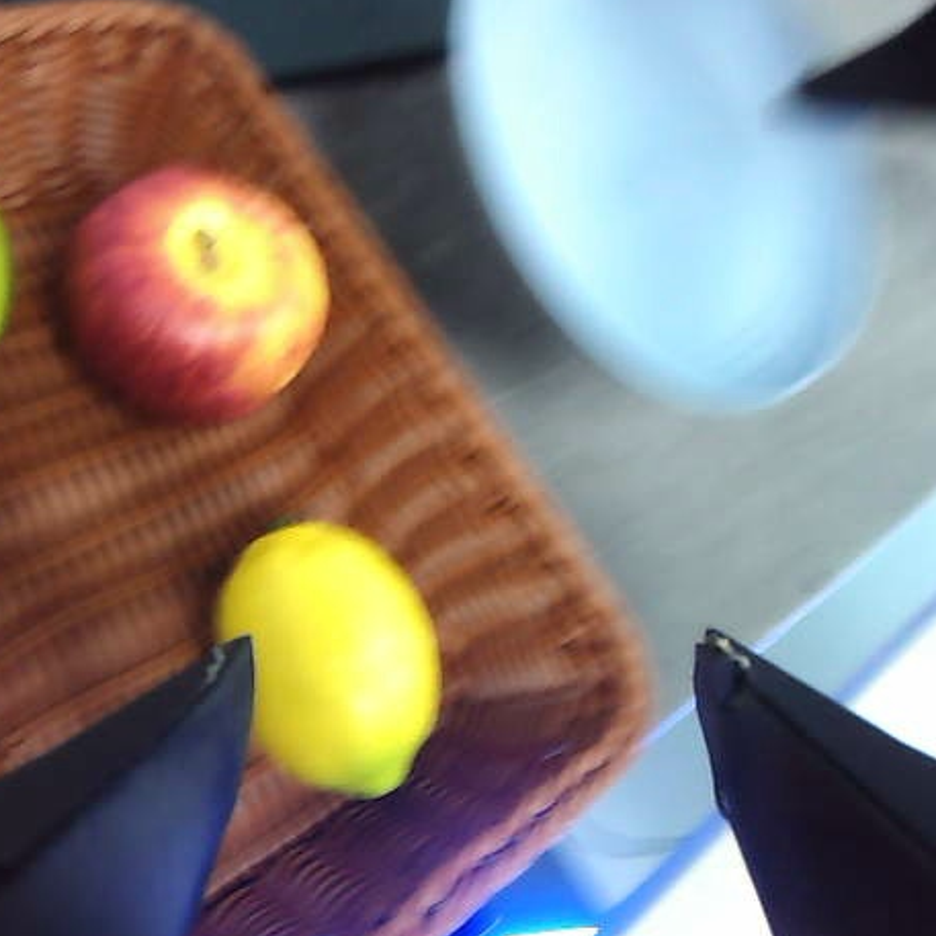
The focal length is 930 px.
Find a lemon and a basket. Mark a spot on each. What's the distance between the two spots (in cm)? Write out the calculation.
Lemon: pixel (332, 613), depth: about 25.2 cm
Basket: pixel (23, 541), depth: about 27.6 cm
Offset in the image plane: about 9.6 cm
Depth offset = 27.6 - 25.2 = 2.4 cm
Straight-line distance = sqrt(offset in the image plane^2 + depth offset^2) = sqrt(9.6^2 + 2.4^2) = 9.9 cm
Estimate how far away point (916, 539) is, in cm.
45.9
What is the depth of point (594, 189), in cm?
32.4
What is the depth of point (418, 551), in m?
0.316
